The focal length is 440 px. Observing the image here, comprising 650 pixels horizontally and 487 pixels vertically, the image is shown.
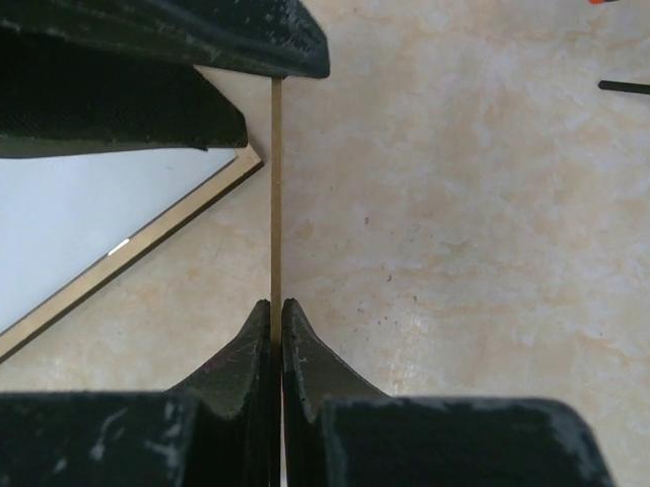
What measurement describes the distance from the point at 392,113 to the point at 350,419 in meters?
0.415

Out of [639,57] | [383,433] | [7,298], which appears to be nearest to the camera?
[383,433]

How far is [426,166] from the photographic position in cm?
41.7

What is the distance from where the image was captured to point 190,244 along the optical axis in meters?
0.406

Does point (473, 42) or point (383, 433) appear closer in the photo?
point (383, 433)

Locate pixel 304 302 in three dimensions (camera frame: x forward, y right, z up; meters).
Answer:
(0.405, -0.020, -0.055)

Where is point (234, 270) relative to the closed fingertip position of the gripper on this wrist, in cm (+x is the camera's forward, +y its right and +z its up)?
(25.7, -7.0, -0.4)

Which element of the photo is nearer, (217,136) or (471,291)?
(217,136)

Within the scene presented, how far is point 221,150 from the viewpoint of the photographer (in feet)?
1.334

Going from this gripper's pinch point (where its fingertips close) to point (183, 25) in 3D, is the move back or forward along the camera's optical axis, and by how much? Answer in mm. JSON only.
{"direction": "back", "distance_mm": 67}

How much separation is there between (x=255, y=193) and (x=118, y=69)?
0.926 ft

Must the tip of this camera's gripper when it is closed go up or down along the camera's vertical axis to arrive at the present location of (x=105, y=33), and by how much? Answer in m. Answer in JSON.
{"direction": "up", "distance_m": 0.061}

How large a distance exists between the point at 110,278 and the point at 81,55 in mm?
311

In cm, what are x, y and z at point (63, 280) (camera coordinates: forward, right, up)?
(39.5, -24.7, -3.5)

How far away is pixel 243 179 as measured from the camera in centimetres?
40.6

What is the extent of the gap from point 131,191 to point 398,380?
0.304 metres

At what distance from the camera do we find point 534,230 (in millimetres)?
415

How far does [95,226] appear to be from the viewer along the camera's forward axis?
0.399 meters

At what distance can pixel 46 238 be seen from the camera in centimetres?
39.8

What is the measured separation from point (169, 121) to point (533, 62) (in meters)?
0.402

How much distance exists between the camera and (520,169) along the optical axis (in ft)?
1.375

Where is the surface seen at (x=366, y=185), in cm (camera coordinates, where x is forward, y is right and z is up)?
(41.5, 3.7, 5.4)

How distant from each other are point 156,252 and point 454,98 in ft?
1.036

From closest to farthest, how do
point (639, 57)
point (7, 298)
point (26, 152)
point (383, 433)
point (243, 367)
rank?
point (383, 433)
point (243, 367)
point (26, 152)
point (7, 298)
point (639, 57)

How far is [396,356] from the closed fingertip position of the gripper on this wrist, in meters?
0.279

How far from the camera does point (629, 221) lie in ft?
1.368

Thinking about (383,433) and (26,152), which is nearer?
(383,433)
